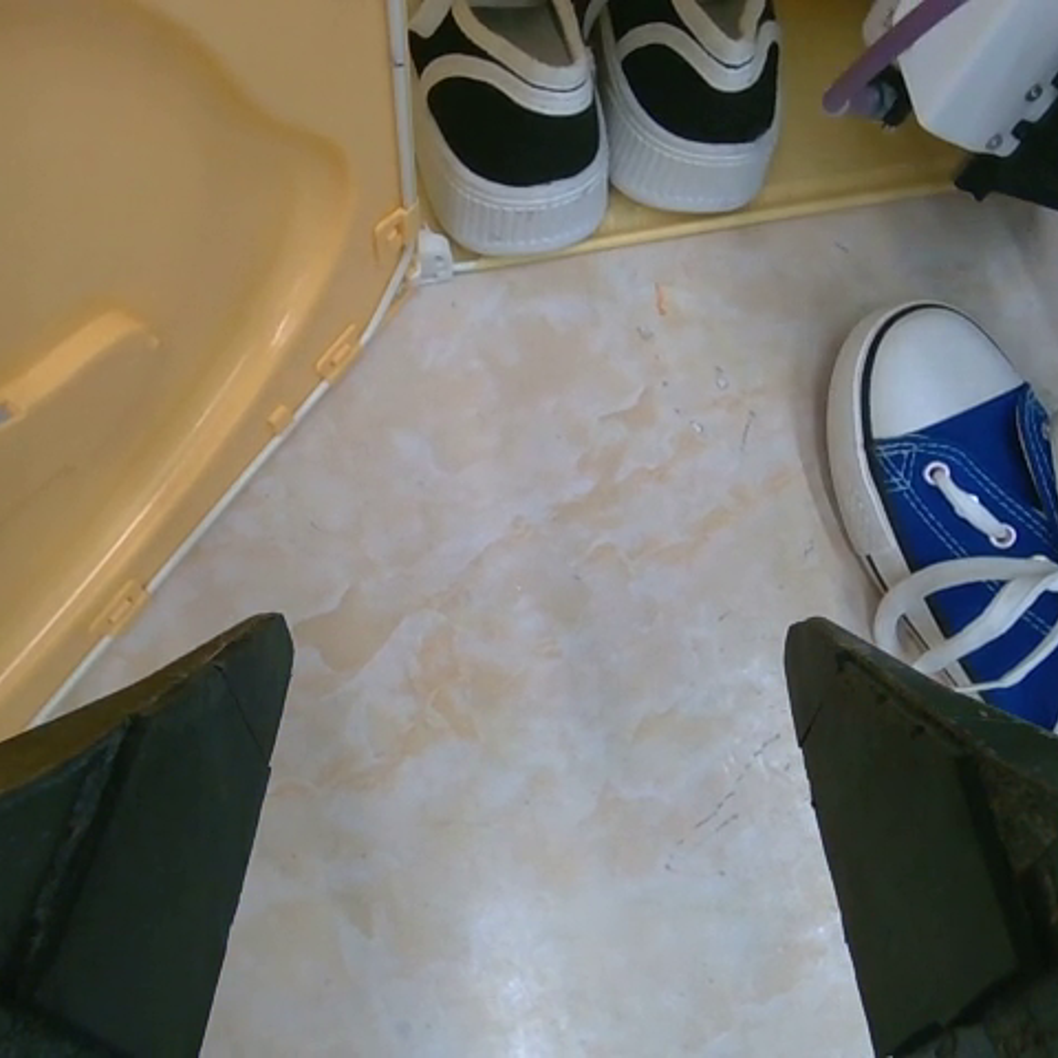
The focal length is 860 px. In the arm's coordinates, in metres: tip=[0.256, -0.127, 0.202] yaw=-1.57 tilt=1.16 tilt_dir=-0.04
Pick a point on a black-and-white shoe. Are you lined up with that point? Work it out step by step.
Black-and-white shoe: at (510, 131)
Going straight down, the gripper lands at: (501, 721)
Error right in the image ≈ -0.002 m
Error up in the image ≈ 0.207 m
Image right, in the arm's axes = (cos(yaw), sin(yaw)) = (cos(-1.57), sin(-1.57)) = (0.001, -1.000)
Image up, in the arm's axes = (-sin(yaw), cos(yaw)) = (1.000, 0.001)
Move = error right × image right + error up × image up = -0.002 × (0.001, -1.000) + 0.207 × (1.000, 0.001) = (0.207, 0.002) m
Target = tip + move = (0.256, -0.127) + (0.207, 0.002) = (0.463, -0.125) m
Distance to move = √(0.207² + 0.002²) = 0.207 m
Lined up (within 0.02 m)? 0.207 ≥ 0.02, so no
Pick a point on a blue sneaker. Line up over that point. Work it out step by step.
Blue sneaker: at (979, 512)
Going straight down, the gripper lands at: (501, 721)
Error right in the image ≈ 0.180 m
Error up in the image ≈ 0.077 m
Image right, in the arm's axes = (cos(yaw), sin(yaw)) = (cos(-1.57), sin(-1.57)) = (0.001, -1.000)
Image up, in the arm's axes = (-sin(yaw), cos(yaw)) = (1.000, 0.001)
Move = error right × image right + error up × image up = 0.180 × (0.001, -1.000) + 0.077 × (1.000, 0.001) = (0.077, -0.180) m
Target = tip + move = (0.256, -0.127) + (0.077, -0.180) = (0.333, -0.307) m
Distance to move = √(0.077² + (-0.180)²) = 0.196 m
Lined up before moving (within 0.02 m)? 0.196 ≥ 0.02, so no
